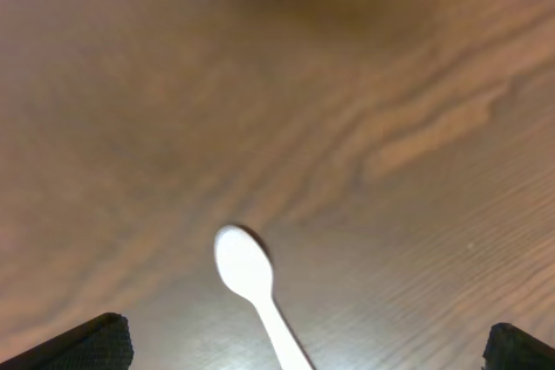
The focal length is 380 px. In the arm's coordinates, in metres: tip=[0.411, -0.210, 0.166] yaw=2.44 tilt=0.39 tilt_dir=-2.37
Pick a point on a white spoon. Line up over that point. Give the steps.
White spoon: at (244, 265)
Going straight down, the gripper lands at: (295, 249)
Offset right in the picture ~ -0.036 m
Offset up in the picture ~ -0.011 m
Picture right, in the arm's axes = (cos(yaw), sin(yaw)) = (cos(2.44), sin(2.44)) = (-0.764, 0.645)
Picture up, in the arm's axes = (-sin(yaw), cos(yaw)) = (-0.645, -0.764)
Move = offset right * picture right + offset up * picture up = -0.036 * (-0.764, 0.645) + (-0.011) * (-0.645, -0.764) = (0.035, -0.015) m
Goal = tip + move = (0.411, -0.210) + (0.035, -0.015) = (0.446, -0.225) m
Distance to move = sqrt(0.035**2 + (-0.015)**2) = 0.038 m
Lined up before the move (within 0.02 m)? 0.038 >= 0.02, so no
